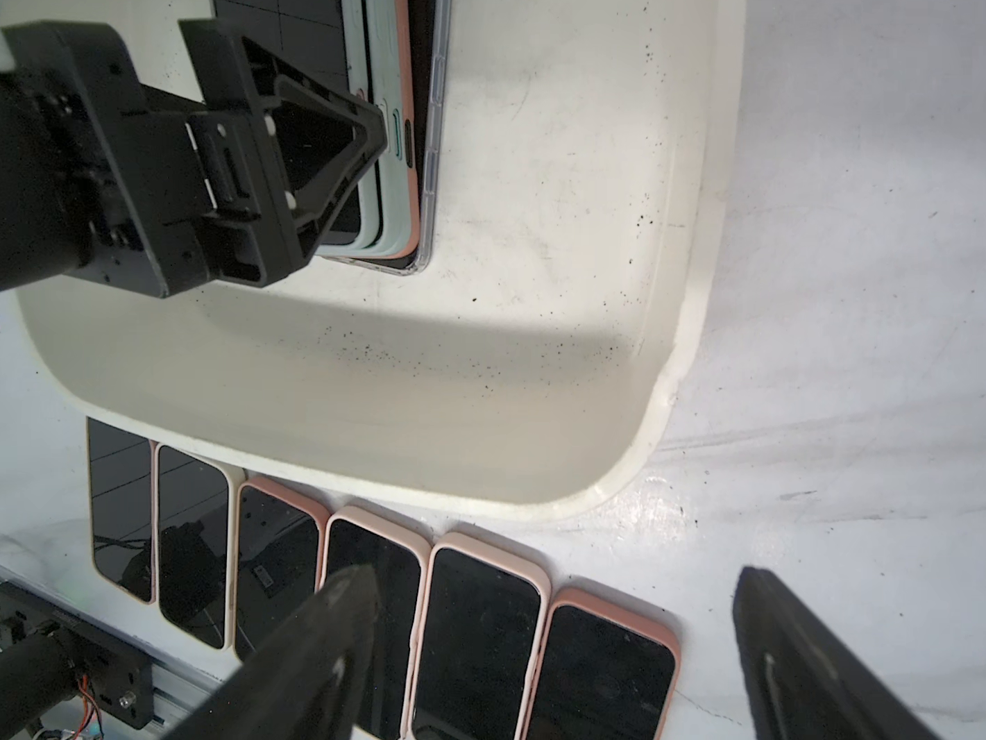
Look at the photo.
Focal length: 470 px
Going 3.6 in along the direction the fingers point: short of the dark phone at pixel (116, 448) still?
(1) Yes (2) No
(1)
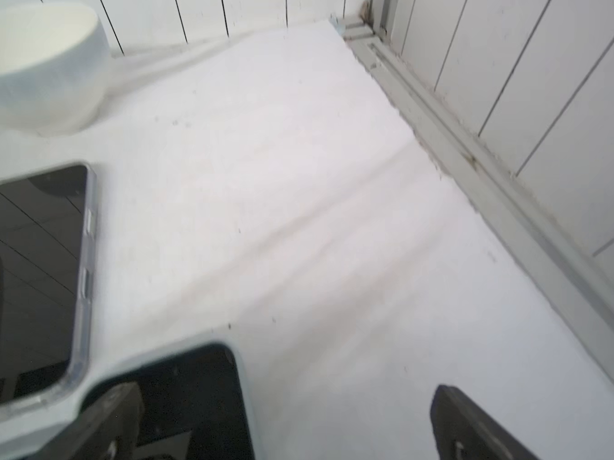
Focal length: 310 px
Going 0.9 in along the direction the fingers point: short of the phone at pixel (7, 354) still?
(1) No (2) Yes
(2)
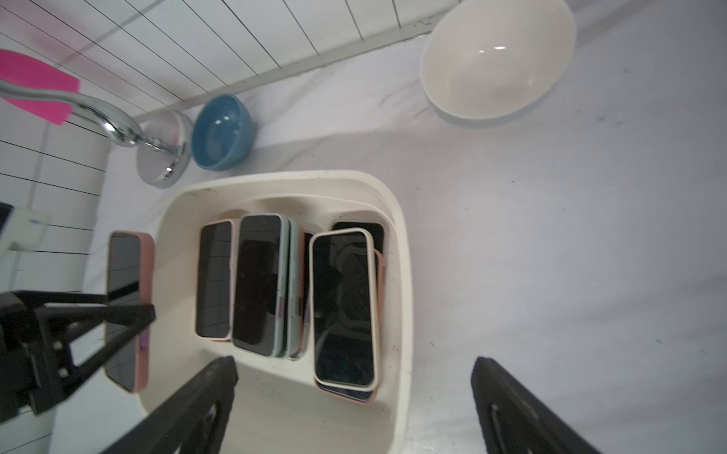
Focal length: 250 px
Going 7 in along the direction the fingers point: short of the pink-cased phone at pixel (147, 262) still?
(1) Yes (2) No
(2)
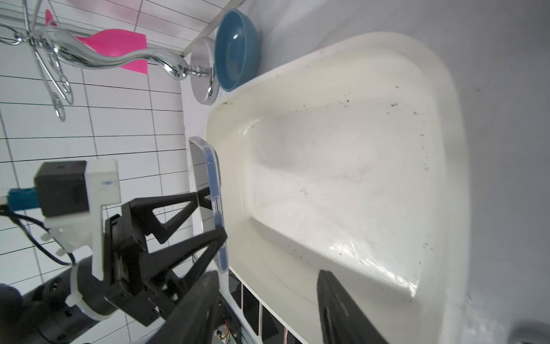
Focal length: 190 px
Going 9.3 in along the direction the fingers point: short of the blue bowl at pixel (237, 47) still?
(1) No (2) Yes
(2)
